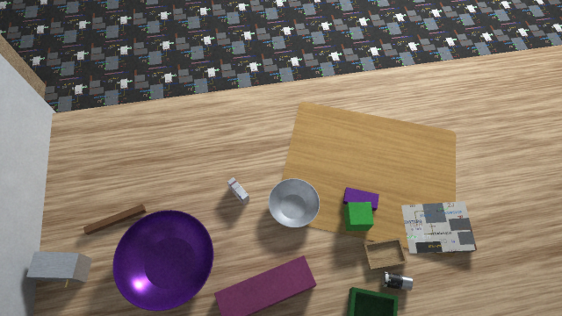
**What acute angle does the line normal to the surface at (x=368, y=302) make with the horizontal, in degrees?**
90

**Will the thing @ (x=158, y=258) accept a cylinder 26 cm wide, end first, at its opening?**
No

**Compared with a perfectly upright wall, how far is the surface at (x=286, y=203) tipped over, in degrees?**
89

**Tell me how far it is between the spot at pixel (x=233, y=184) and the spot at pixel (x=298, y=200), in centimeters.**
14

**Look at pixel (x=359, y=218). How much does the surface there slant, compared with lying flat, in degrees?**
0

